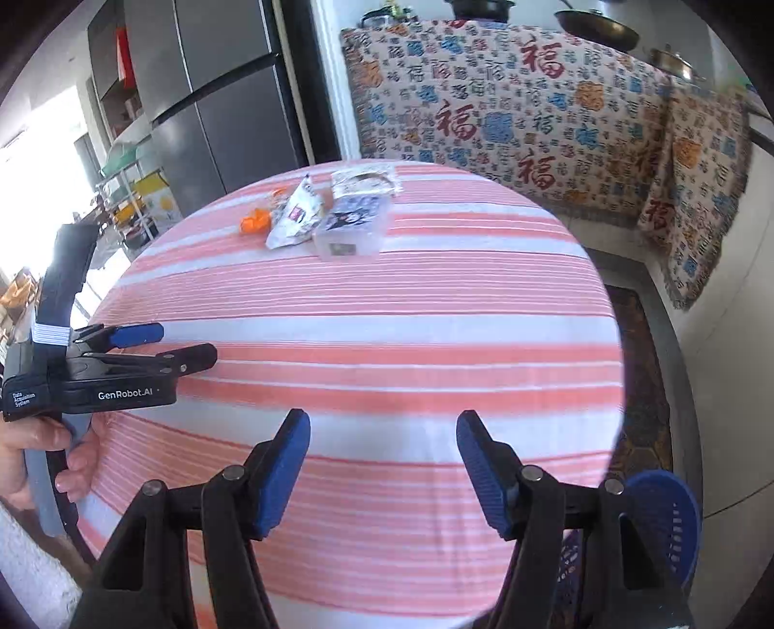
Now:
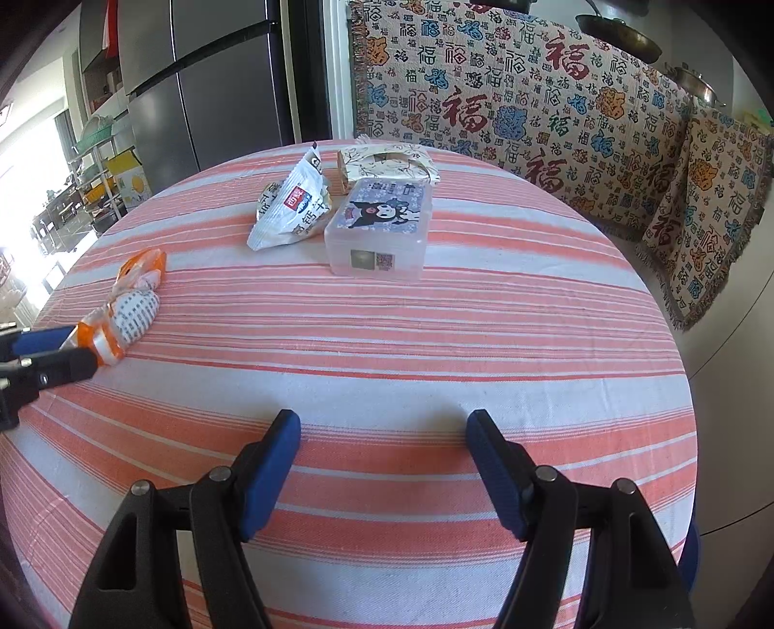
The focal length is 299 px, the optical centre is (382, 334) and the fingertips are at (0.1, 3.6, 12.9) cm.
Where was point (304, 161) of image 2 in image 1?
[300, 187]
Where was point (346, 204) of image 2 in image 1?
[329, 215]
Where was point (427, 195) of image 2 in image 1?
[385, 203]
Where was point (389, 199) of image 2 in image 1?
[357, 208]
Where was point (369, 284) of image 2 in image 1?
[343, 265]
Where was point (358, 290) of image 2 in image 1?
[335, 269]
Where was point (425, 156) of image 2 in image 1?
[392, 173]
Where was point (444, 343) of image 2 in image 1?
[384, 296]
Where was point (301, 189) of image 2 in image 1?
[298, 207]
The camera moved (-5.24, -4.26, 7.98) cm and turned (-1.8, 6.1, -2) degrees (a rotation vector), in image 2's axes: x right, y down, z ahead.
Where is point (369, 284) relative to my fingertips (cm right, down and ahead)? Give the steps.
Match in image 1: (343, 265)
Lens distortion: small
Corrected for the turn = (343, 265) rotated by (1.8, -6.1, 2) degrees = (312, 252)
Disparity in x = 312 - 369 = -57 px
Pixels from centre = 312 - 382 = -70 px
Depth = (focal length · move right - pixels from centre · move ahead) / disparity = (299 · (-5.24) - (-70) · 7.98) / (-57) = (-1566.76 - (-558.6)) / (-57) = -1008.16 / (-57) = 17.7 cm
Right of the camera = (x - centre x) · depth / focal length = (369 - 382) · 17.7 / 299 = -0.8 cm
Down from the camera = (y - centre y) · depth / focal length = (284 - 334) · 17.7 / 299 = -3.0 cm
From the fingertips = (right, down, depth) - fingertips = (-0.8, -3.0, 17.7) - (0.1, 3.6, 12.9) = (-0.9, -6.6, 4.8) cm
If I closed now, would that point be between the fingertips? no
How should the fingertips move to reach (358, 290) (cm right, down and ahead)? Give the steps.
Match in image 1: (335, 269)
Lens distortion: small
Corrected for the turn = (335, 269) rotated by (1.8, -6.1, 2) degrees = (304, 255)
Disparity in x = 304 - 358 = -54 px
Pixels from centre = 304 - 382 = -78 px
Depth = (focal length · move right - pixels from centre · move ahead) / disparity = (299 · (-5.24) - (-78) · 7.98) / (-54) = (-1566.76 - (-622.44)) / (-54) = -944.32 / (-54) = 17.5 cm
Right of the camera = (x - centre x) · depth / focal length = (358 - 382) · 17.5 / 299 = -1.4 cm
Down from the camera = (y - centre y) · depth / focal length = (290 - 334) · 17.5 / 299 = -2.6 cm
From the fingertips = (right, down, depth) - fingertips = (-1.4, -2.6, 17.5) - (0.1, 3.6, 12.9) = (-1.5, -6.2, 4.6) cm
If I closed now, would that point be between the fingertips? no
